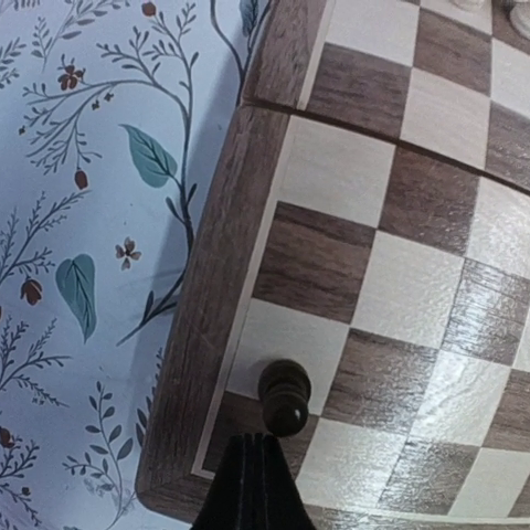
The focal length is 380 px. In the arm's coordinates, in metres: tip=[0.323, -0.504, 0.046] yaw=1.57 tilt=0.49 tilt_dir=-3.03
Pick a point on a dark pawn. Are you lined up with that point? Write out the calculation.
Dark pawn: pixel (285, 395)
Where the gripper would land: (256, 428)
Gap right in the picture ~ 0.008 m
Gap up in the picture ~ 0.017 m
Picture right, in the arm's axes = (cos(yaw), sin(yaw)) = (cos(1.57), sin(1.57)) = (0.001, 1.000)
Picture up, in the arm's axes = (-sin(yaw), cos(yaw)) = (-1.000, 0.001)
Move = gap right * picture right + gap up * picture up = 0.008 * (0.001, 1.000) + 0.017 * (-1.000, 0.001) = (-0.017, 0.008) m
New position = tip + move = (0.323, -0.504) + (-0.017, 0.008) = (0.306, -0.496) m
Length of the move = sqrt((-0.017)**2 + 0.008**2) = 0.019 m
Lined up (within 0.02 m)? 0.019 < 0.02, so yes
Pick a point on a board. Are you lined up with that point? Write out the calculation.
Board: pixel (421, 211)
Where the gripper would land: (256, 428)
Gap right in the picture ~ 0.050 m
Gap up in the picture ~ 0.066 m
Picture right, in the arm's axes = (cos(yaw), sin(yaw)) = (cos(1.57), sin(1.57)) = (0.001, 1.000)
Picture up, in the arm's axes = (-sin(yaw), cos(yaw)) = (-1.000, 0.001)
Move = gap right * picture right + gap up * picture up = 0.050 * (0.001, 1.000) + 0.066 * (-1.000, 0.001) = (-0.066, 0.050) m
New position = tip + move = (0.323, -0.504) + (-0.066, 0.050) = (0.257, -0.454) m
Length of the move = sqrt((-0.066)**2 + 0.050**2) = 0.083 m
Lined up (within 0.02 m)? 0.083 >= 0.02, so no
